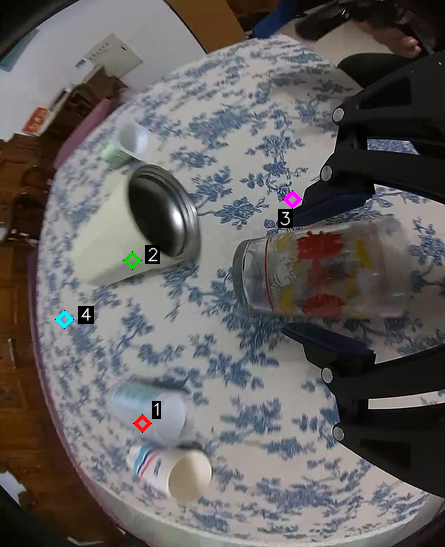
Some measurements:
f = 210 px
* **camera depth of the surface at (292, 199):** 17.4 cm
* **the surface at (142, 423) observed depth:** 14.3 cm
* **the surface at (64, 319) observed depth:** 30.2 cm
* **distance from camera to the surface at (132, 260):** 15.3 cm
